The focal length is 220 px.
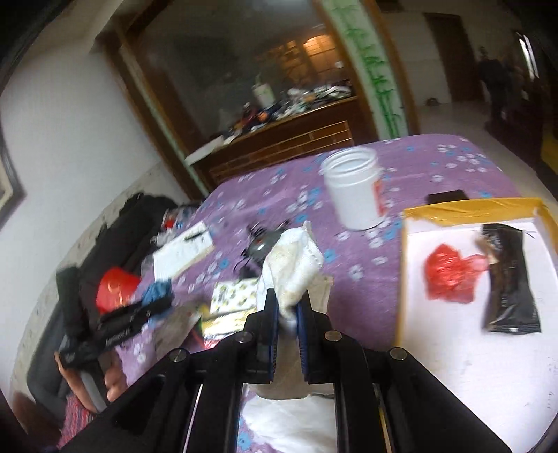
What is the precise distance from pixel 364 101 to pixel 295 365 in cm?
114.4

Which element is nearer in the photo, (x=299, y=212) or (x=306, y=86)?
(x=299, y=212)

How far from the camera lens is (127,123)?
1.237 meters

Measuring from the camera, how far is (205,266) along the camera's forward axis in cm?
42.5

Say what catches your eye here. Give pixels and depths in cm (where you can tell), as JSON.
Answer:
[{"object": "black packet", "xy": [509, 279]}, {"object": "white cloth", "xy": [293, 265], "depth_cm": 11.2}, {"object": "crumpled red bag", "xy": [450, 275], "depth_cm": 15.9}, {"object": "yellow-rimmed box", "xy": [405, 265], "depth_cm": 18.9}]

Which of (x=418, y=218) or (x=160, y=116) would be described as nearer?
(x=418, y=218)

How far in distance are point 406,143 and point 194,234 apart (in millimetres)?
621

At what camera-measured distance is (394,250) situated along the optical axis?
0.857ft

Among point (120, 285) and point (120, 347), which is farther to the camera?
point (120, 285)

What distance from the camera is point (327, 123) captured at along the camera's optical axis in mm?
979

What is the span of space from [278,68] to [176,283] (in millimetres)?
1228

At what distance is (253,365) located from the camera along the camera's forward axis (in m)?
0.068

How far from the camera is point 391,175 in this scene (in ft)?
1.280

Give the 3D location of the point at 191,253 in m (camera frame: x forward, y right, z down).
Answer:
(0.481, -0.222, 0.033)

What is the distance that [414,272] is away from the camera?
214 millimetres

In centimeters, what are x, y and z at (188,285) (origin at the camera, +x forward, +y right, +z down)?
(40.0, -19.5, 9.2)

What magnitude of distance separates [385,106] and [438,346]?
1.247 m

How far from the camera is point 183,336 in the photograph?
274mm
